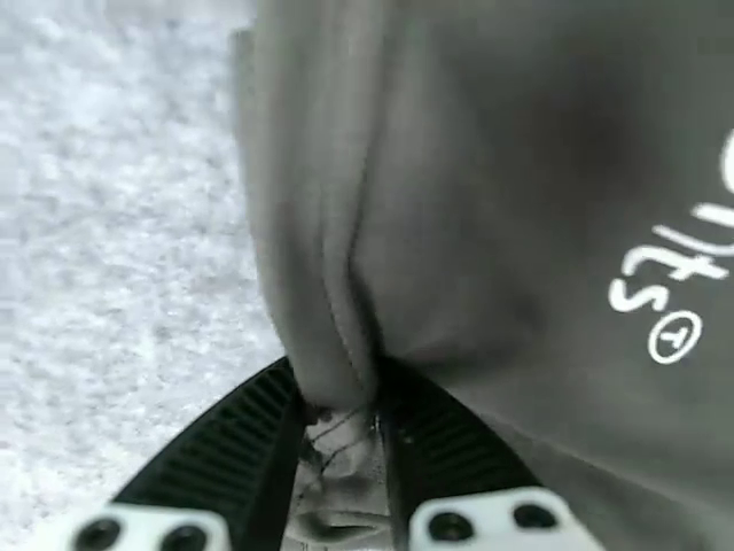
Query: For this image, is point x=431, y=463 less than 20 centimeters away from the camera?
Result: Yep
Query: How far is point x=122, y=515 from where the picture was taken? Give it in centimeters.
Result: 7.4 centimeters
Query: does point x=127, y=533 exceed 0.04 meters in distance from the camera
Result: Yep
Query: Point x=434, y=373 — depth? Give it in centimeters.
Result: 13.3 centimeters
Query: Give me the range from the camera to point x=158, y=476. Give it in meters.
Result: 0.084 meters
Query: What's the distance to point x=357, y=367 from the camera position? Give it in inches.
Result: 4.7 inches
